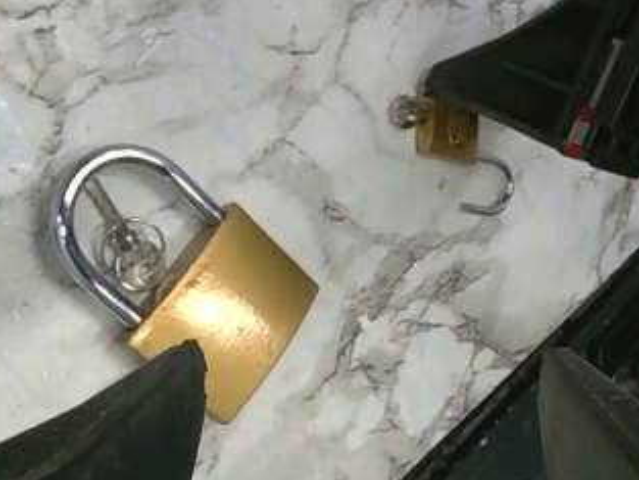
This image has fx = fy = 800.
The z-distance from the camera to the surface at (209, 436) is 12.0 inches.
Of the surface at (331, 258) and the surface at (635, 276), the camera is farther from the surface at (635, 276).
Measured from the camera, the surface at (148, 346) is 11.0 inches away.
